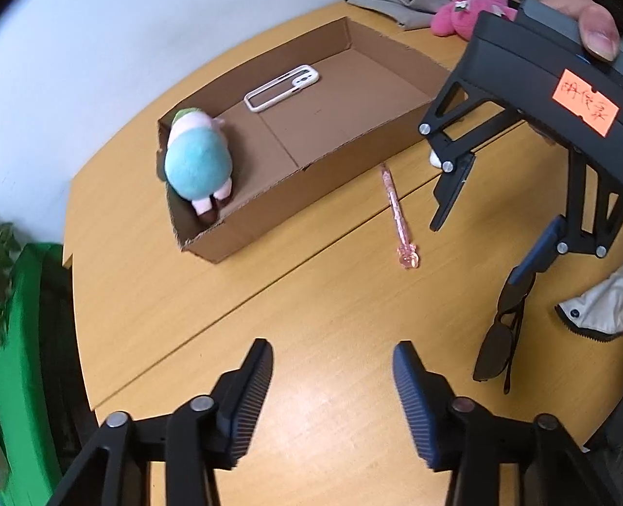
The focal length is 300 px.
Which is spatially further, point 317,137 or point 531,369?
point 317,137

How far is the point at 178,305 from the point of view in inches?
16.00

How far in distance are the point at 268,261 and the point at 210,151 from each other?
0.176 metres

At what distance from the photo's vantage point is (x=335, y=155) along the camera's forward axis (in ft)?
1.116

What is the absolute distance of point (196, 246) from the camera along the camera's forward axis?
0.342 metres

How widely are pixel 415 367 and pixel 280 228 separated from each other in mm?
330

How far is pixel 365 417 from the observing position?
279 mm

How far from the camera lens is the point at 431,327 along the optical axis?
29.8 centimetres

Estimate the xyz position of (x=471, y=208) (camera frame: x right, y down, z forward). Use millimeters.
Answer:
(202, -58, 338)

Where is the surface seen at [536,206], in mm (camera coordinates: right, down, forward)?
(296, -65, 310)

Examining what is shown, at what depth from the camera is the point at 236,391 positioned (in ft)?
0.270

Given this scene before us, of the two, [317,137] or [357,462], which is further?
[317,137]

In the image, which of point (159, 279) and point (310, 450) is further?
point (159, 279)

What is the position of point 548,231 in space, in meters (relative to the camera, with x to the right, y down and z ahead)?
(0.145, -0.015, 0.141)

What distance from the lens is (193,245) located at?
1.109 ft

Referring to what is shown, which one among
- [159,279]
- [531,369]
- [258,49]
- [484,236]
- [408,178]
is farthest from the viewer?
[258,49]

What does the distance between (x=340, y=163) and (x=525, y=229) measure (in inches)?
9.85

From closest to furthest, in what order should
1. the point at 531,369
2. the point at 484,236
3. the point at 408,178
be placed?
the point at 531,369 → the point at 484,236 → the point at 408,178

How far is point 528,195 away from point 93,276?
78.4 cm

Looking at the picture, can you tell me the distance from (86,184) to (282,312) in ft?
2.557

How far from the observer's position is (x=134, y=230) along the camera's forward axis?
20.06 inches

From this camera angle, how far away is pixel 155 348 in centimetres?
39.0
